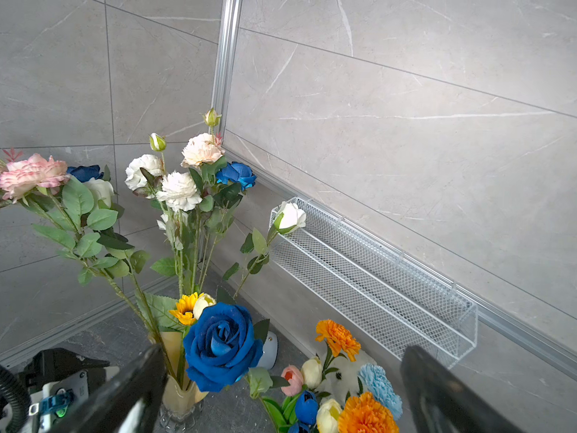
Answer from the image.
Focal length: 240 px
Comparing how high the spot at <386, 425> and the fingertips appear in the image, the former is lower.
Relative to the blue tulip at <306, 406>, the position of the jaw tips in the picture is higher.
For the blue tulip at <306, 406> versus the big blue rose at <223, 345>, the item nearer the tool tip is the big blue rose.
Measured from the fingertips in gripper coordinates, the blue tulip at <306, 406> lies 2.4 centimeters to the right, 27.4 centimeters down and 12.5 centimeters forward.
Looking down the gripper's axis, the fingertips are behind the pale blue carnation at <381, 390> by 13.9 centimeters.
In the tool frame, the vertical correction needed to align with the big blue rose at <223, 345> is 10.2 centimeters down.
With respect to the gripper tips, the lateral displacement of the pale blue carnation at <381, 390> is 12.7 centimeters to the right.
